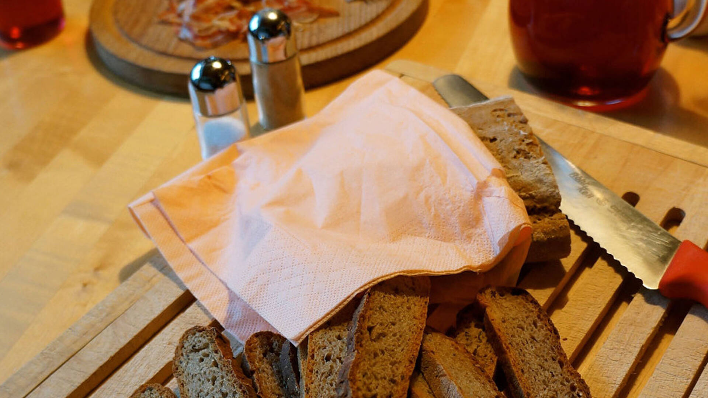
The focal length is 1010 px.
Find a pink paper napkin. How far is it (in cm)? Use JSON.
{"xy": [337, 212], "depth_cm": 48.9}
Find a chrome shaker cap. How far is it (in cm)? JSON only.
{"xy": [214, 87], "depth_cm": 55.0}
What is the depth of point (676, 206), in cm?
52.8
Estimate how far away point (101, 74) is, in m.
0.704
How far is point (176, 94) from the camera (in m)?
0.674
